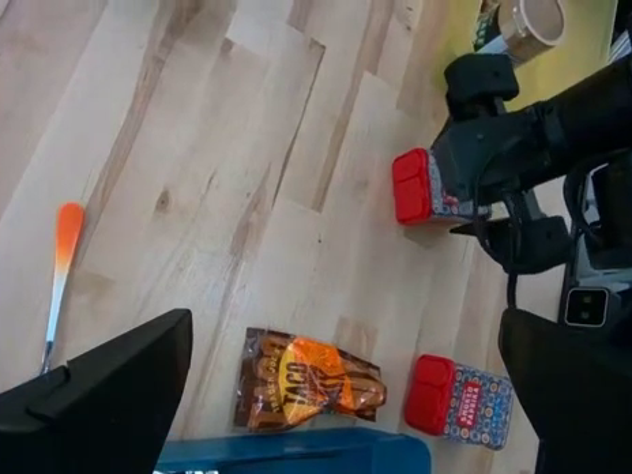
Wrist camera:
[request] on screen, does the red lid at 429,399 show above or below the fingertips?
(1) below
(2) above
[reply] (1)
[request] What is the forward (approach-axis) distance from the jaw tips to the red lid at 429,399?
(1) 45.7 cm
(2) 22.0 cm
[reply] (2)
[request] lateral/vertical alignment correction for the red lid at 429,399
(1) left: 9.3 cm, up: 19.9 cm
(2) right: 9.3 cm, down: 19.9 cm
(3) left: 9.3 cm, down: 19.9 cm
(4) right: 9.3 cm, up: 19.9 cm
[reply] (2)
